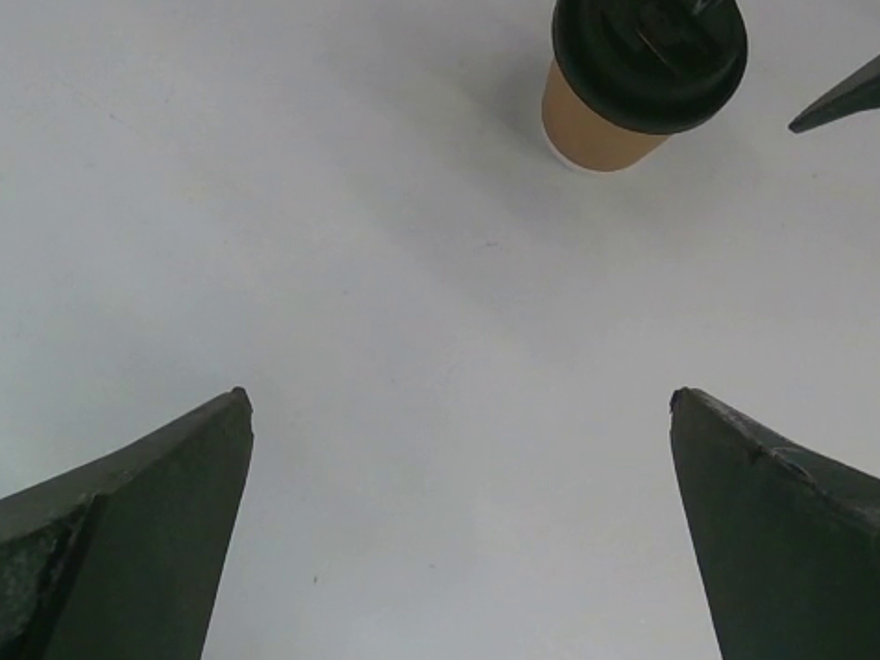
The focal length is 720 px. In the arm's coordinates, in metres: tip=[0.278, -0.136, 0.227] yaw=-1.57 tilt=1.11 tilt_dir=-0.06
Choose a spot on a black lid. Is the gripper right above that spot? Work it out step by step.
Black lid: at (655, 67)
Spot straight below the gripper: (411, 455)
Error right in the picture ~ 0.096 m
Error up in the picture ~ 0.155 m
Picture right, in the arm's axes = (cos(yaw), sin(yaw)) = (cos(-1.57), sin(-1.57)) = (0.001, -1.000)
Picture up, in the arm's axes = (-sin(yaw), cos(yaw)) = (1.000, 0.001)
Move = error right * picture right + error up * picture up = 0.096 * (0.001, -1.000) + 0.155 * (1.000, 0.001) = (0.155, -0.096) m
Goal = tip + move = (0.278, -0.136) + (0.155, -0.096) = (0.433, -0.232) m
Length of the move = sqrt(0.155**2 + (-0.096)**2) = 0.182 m
Lined up (within 0.02 m)? 0.182 >= 0.02, so no
